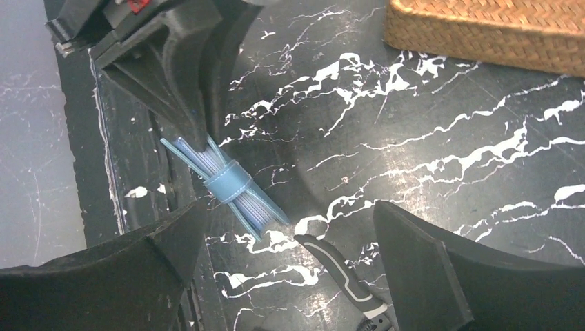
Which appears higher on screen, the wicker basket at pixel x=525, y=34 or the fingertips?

The wicker basket at pixel x=525, y=34

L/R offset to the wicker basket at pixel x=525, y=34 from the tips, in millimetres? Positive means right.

+184

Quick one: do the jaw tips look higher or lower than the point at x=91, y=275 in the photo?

Higher

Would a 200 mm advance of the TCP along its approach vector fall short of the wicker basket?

No

